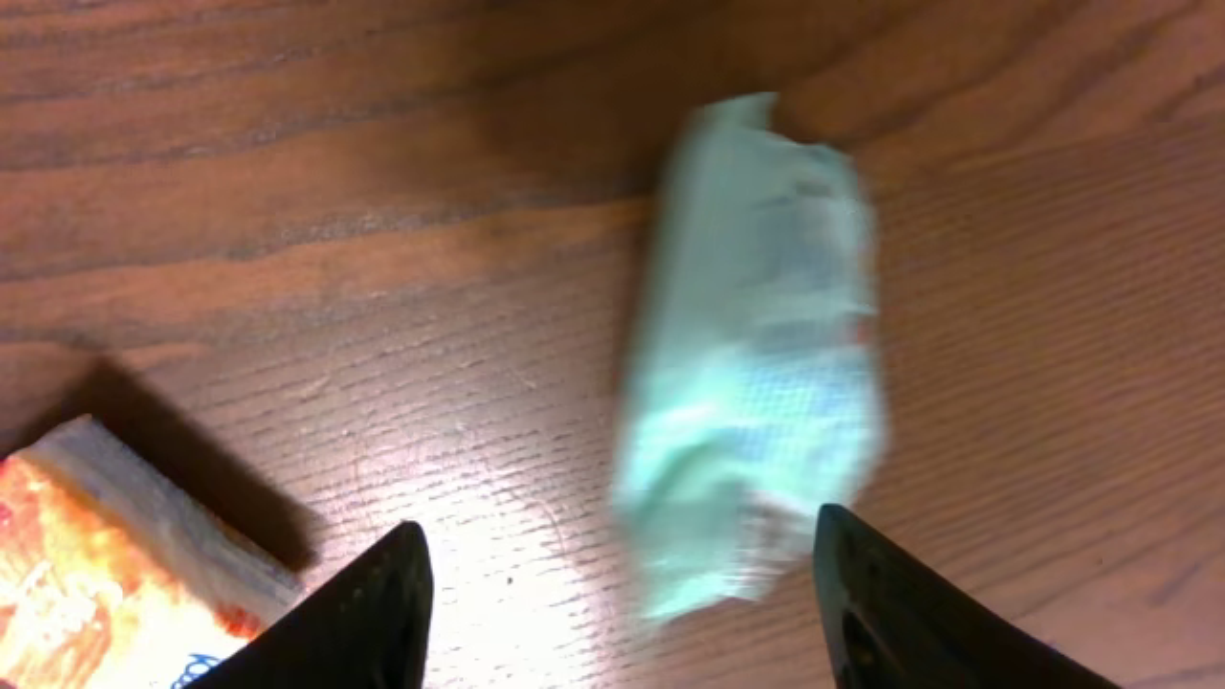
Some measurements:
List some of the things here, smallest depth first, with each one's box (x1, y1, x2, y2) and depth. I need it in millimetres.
- orange and white packet: [0, 417, 299, 689], 137 mm
- white plastic packet: [612, 94, 884, 622], 189 mm

